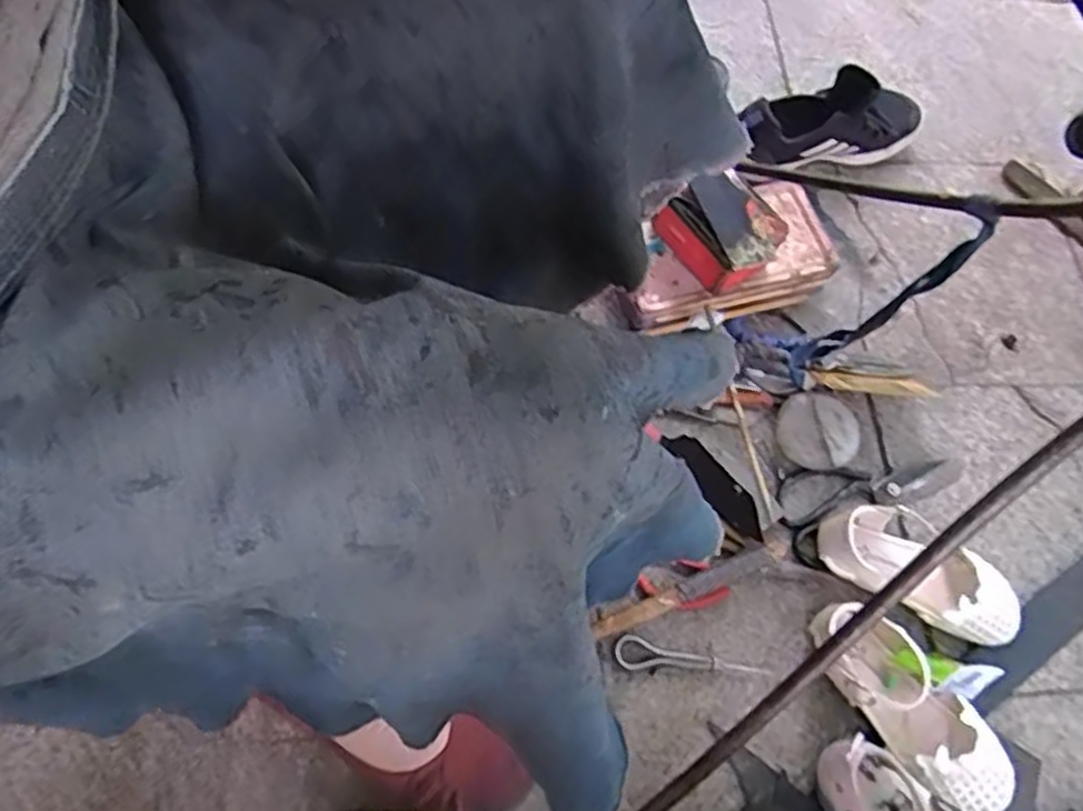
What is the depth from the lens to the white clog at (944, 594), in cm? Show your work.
Edge pixels: (822, 519), (1019, 626)
Physical span parallel to the image plane: about 20.4 cm
Span in the image = sqrt((1019 - 822)^2 + (626 - 519)^2) = 224 px
Focal length: about 760 px
Depth = focal length * physical span / span in the image = 760 * 20.4 / 224 = 69.2 cm
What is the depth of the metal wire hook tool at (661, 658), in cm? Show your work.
Edge pixels: (620, 670), (771, 674)
Physical span parallel to the image plane: about 13.2 cm
Span in the image = sqrt((771 - 620)^2 + (674 - 670)^2) = 151 px
Depth = focal length * physical span / span in the image = 760 * 13.2 / 151 = 66.4 cm
